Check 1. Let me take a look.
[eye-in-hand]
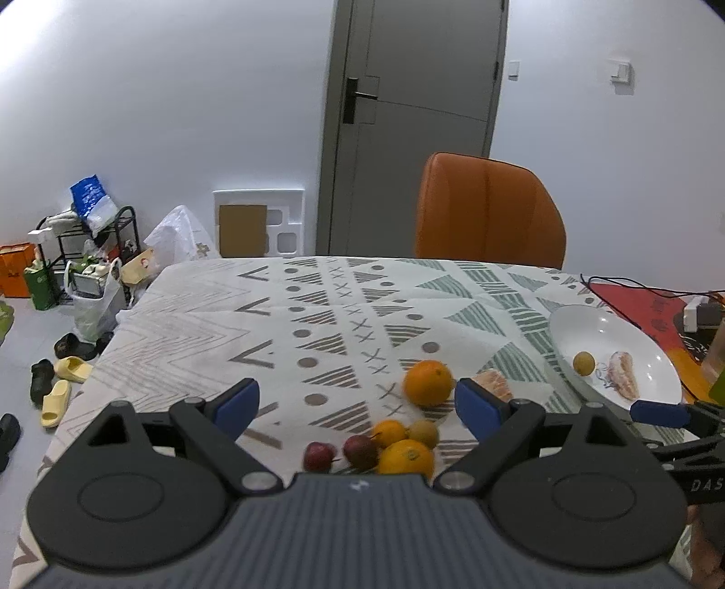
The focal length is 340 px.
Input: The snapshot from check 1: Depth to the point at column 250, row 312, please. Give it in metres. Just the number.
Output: 0.364
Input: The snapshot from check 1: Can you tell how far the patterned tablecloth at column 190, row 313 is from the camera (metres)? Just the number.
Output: 0.349
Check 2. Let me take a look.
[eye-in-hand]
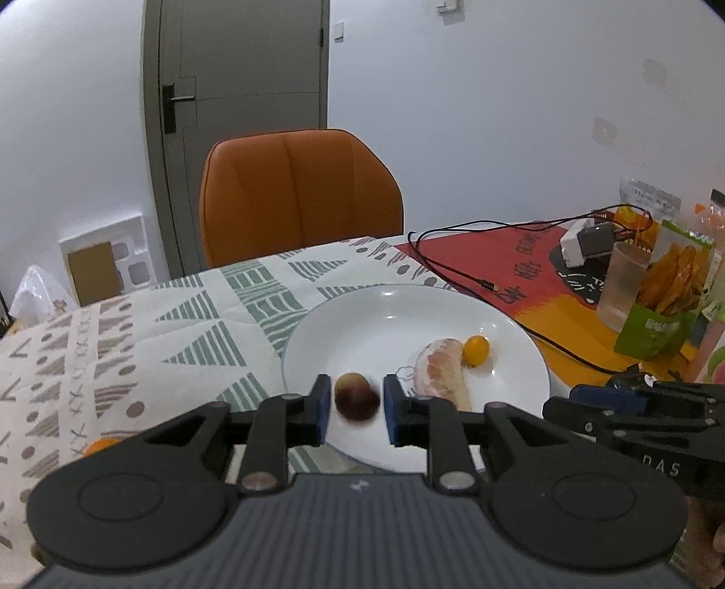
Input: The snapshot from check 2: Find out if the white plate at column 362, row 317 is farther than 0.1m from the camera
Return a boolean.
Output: true
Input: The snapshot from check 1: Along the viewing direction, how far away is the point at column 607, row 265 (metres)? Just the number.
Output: 0.913
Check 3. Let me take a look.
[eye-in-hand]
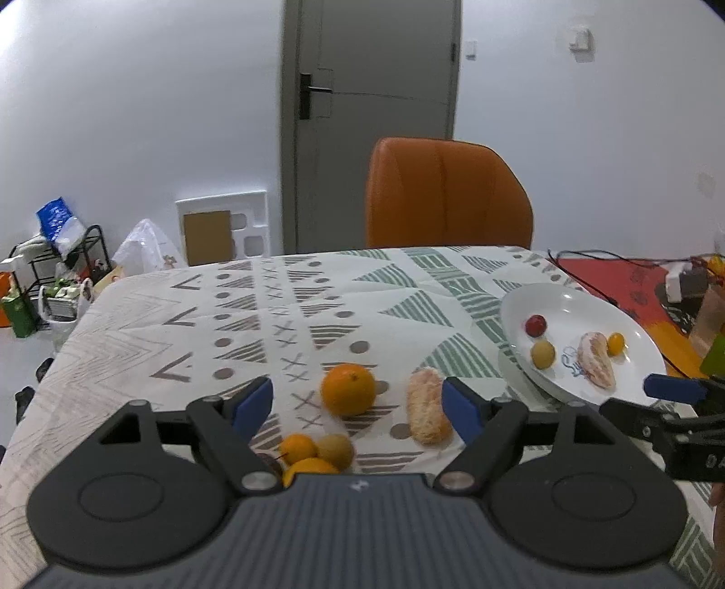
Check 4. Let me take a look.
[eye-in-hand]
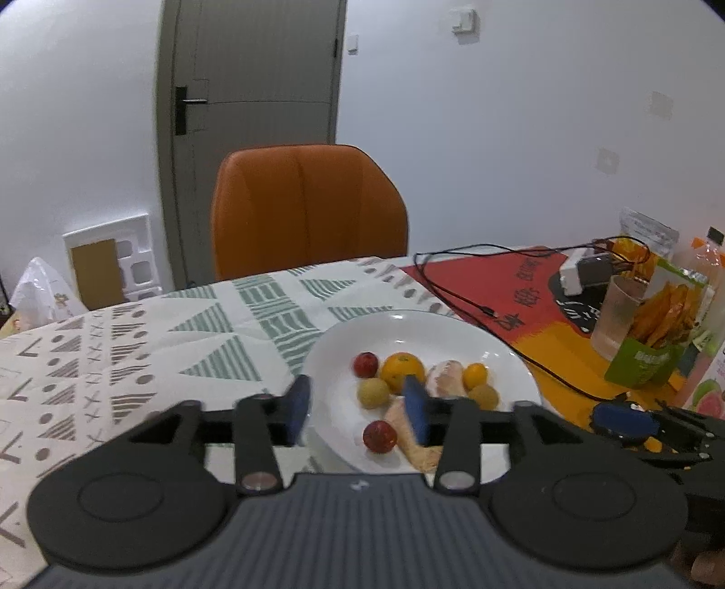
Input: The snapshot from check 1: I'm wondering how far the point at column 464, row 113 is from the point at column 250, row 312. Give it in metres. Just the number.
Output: 1.610
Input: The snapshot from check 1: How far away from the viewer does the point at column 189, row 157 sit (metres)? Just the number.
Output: 1.368
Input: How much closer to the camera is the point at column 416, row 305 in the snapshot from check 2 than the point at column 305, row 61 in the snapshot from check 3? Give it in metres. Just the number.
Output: 0.909
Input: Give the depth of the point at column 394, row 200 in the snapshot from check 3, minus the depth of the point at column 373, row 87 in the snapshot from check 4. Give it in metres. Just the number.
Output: -0.551
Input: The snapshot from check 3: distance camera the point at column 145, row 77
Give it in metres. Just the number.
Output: 1.047
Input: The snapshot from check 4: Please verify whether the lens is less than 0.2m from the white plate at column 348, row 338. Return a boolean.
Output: false
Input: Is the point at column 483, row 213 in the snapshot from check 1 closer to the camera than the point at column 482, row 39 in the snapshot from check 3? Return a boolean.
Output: true
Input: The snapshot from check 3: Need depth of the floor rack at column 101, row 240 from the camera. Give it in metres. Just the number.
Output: 1.335
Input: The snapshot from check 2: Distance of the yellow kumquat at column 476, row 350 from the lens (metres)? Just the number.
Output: 0.272
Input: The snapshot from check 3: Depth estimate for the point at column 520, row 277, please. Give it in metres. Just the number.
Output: 0.451
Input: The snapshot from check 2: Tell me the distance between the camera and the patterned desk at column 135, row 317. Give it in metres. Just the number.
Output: 0.326
